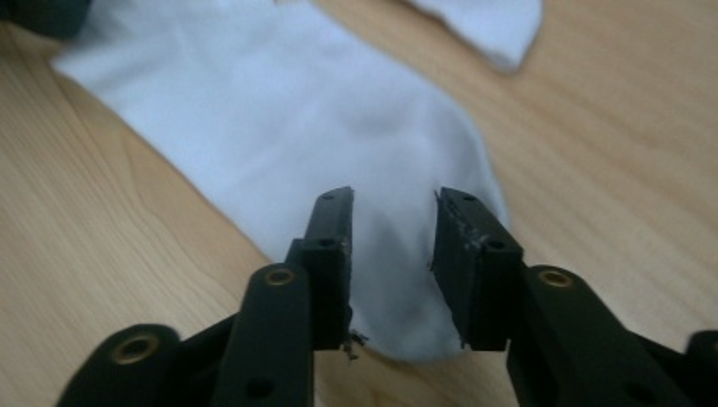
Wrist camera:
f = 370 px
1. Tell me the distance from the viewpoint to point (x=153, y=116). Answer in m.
approximately 0.140 meters
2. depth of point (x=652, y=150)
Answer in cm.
approximately 13.1 centimeters
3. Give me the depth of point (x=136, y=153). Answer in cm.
approximately 13.5 centimeters
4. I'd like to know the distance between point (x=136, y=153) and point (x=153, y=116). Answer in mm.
approximately 16 millimeters
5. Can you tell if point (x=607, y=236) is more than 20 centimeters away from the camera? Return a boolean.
false
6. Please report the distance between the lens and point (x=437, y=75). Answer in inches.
approximately 5.7 inches
